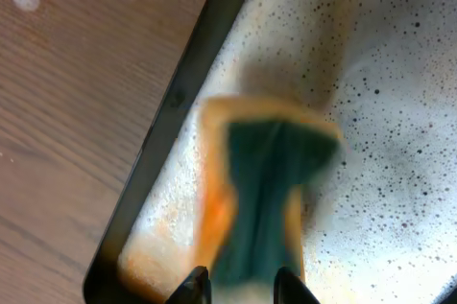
The sponge at column 270, row 143 on the left side of the tool?
[A] Yes
[B] No
Answer:
B
Check the wrist cam and decide if the hand goes up or down to aim at the sponge at column 270, row 143.
[A] up
[B] down
Answer:
A
Along the tool's pointing axis, how far past the tip is the sponge at column 270, row 143?
[A] 7.4 centimeters
[B] 12.6 centimeters
Answer:
A
